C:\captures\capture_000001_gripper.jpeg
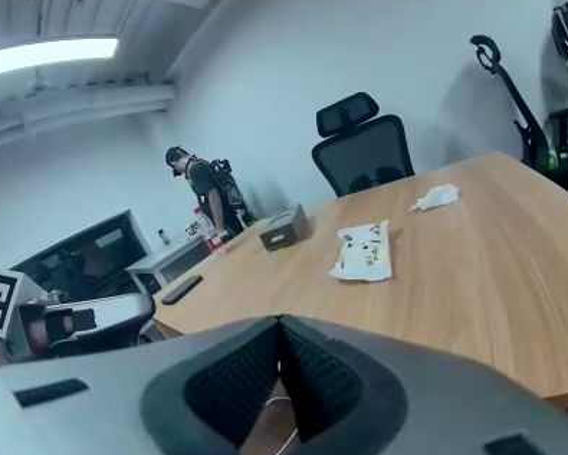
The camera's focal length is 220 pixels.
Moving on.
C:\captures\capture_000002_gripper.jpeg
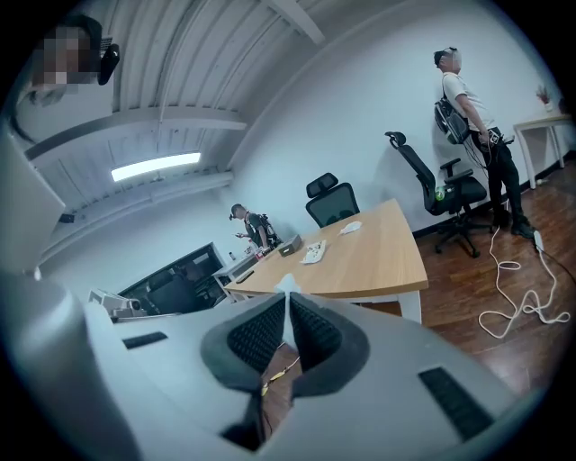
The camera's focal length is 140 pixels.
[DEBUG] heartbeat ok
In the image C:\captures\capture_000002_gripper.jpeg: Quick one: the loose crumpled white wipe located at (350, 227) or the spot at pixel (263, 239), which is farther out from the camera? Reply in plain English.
The spot at pixel (263, 239) is more distant.
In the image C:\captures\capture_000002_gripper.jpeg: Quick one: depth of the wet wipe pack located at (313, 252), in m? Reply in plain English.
Roughly 0.64 m from the viewpoint.
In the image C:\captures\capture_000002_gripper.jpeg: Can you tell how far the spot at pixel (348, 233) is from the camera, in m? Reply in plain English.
Depth: 0.69 m.
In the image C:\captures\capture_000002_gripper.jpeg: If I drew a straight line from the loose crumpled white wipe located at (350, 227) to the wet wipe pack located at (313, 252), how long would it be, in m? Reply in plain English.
~0.26 m
